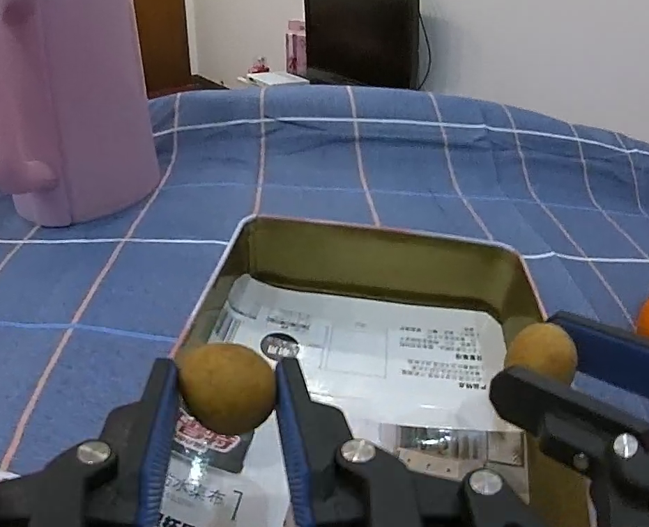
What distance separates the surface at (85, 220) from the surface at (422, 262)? about 24.9 cm
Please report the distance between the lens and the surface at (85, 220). about 29.4 cm
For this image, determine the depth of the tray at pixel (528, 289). about 19.2 cm
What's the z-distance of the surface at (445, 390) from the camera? about 19.3 cm
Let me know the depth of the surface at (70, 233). about 27.9 cm
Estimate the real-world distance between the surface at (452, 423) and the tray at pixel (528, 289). about 7.2 cm
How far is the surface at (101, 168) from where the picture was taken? about 29.1 cm
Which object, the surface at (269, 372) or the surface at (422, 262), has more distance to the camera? the surface at (422, 262)
